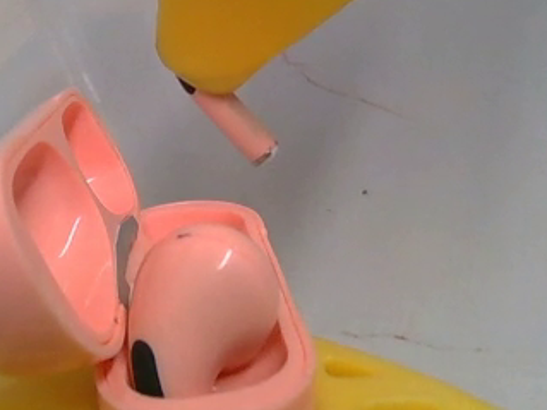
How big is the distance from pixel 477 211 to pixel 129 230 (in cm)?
19.6

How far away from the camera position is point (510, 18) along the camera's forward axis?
360 mm

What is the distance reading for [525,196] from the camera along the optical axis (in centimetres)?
26.2

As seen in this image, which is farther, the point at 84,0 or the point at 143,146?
the point at 84,0

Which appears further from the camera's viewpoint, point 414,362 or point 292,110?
point 292,110

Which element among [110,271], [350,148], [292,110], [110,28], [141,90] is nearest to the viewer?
[110,271]

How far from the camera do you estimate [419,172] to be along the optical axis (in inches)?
11.19

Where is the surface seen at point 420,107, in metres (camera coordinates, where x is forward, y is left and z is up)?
(0.318, -0.068, 0.046)

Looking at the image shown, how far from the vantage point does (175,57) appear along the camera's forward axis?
10.8cm

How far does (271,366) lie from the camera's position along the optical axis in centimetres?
6.9

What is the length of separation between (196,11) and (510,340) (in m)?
0.161

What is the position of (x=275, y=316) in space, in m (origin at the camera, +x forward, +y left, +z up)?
(0.069, 0.000, -0.011)

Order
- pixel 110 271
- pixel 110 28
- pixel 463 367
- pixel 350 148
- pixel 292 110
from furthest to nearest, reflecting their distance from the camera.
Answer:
pixel 110 28 > pixel 292 110 > pixel 350 148 > pixel 463 367 > pixel 110 271

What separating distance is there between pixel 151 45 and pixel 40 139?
0.373 meters

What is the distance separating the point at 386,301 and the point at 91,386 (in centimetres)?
17.6

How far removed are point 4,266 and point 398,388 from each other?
0.044 meters

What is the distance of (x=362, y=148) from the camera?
0.304 m

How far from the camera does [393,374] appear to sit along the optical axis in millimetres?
79

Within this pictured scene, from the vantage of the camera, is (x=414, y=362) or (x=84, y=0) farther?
(x=84, y=0)

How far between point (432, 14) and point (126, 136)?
18.5 centimetres

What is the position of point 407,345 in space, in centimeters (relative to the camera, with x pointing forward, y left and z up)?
(22.4, -4.1, -4.3)

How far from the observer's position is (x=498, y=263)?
24.2 centimetres

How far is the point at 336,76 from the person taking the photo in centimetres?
35.3
